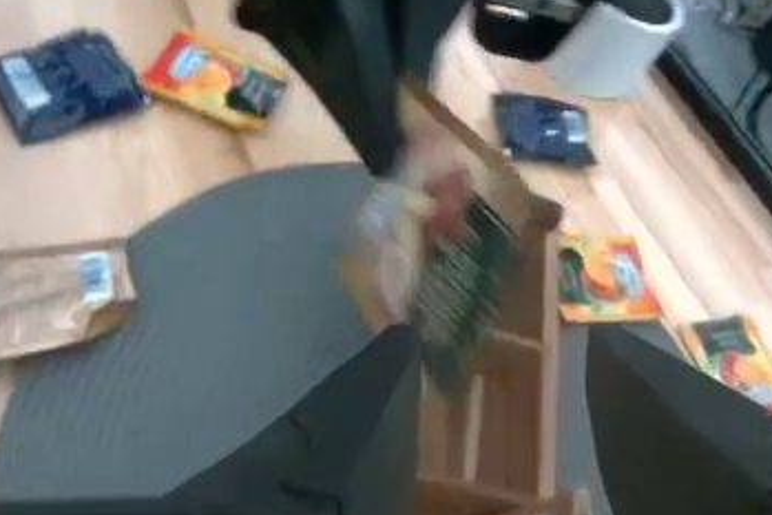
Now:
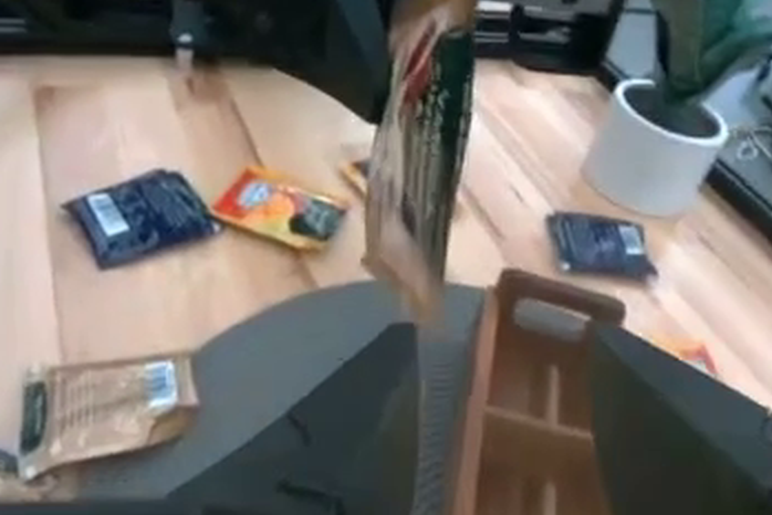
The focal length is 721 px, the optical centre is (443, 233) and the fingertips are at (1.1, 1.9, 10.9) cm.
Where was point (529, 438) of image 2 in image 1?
[470, 343]
